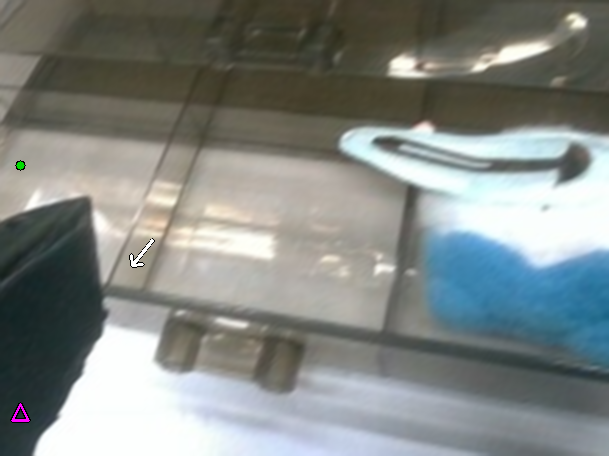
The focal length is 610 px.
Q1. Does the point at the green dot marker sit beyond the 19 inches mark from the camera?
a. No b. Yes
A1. a.

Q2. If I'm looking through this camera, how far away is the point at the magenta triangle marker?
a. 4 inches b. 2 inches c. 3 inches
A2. c.

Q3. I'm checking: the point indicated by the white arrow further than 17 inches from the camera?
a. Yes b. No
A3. b.

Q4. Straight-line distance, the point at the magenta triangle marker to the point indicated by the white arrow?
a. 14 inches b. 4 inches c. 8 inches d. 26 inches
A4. b.

